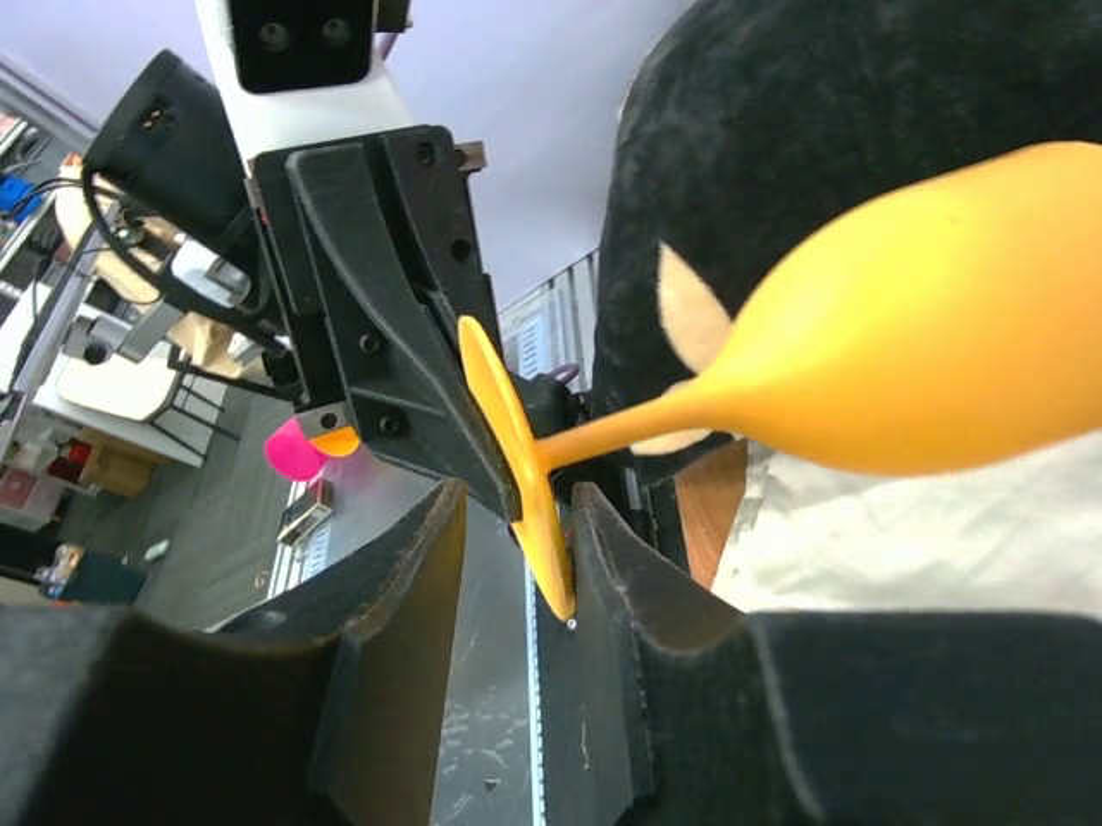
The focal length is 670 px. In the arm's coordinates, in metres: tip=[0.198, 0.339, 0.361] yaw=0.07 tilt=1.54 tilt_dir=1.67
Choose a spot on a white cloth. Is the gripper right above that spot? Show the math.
White cloth: pixel (996, 537)
Spot straight below the gripper: (558, 523)
Offset right in the picture ≈ 0.080 m
Offset up in the picture ≈ 0.101 m (measured in the arm's xy plane; from this camera angle, the point appears below the landing spot)
Picture right, in the arm's axes = (cos(yaw), sin(yaw)) = (cos(0.07), sin(0.07)) = (0.998, 0.070)
Picture up, in the arm's axes = (-sin(yaw), cos(yaw)) = (-0.070, 0.998)
Move = offset right * picture right + offset up * picture up = 0.080 * (0.998, 0.070) + 0.101 * (-0.070, 0.998) = (0.073, 0.106) m
New position = tip + move = (0.198, 0.339) + (0.073, 0.106) = (0.271, 0.445) m
Length of the move = sqrt(0.073^2 + 0.106^2) = 0.129 m
Lined up (within 0.02 m)? 0.129 >= 0.02, so no
